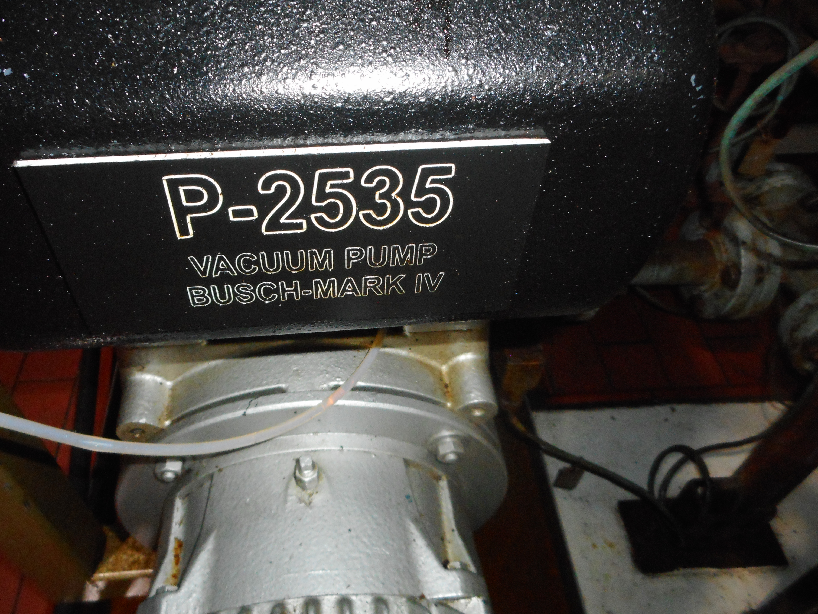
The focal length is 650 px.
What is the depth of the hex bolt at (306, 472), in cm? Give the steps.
Edge pixels: (306, 454), (307, 491)
Physical size ≈ 2.3 cm
Size in the image = √((307 − 306)² + (491 − 454)²) = 37 px
Depth = focal length × physical size / size in the image = 650 × 2.3 / 37 = 40.4 cm
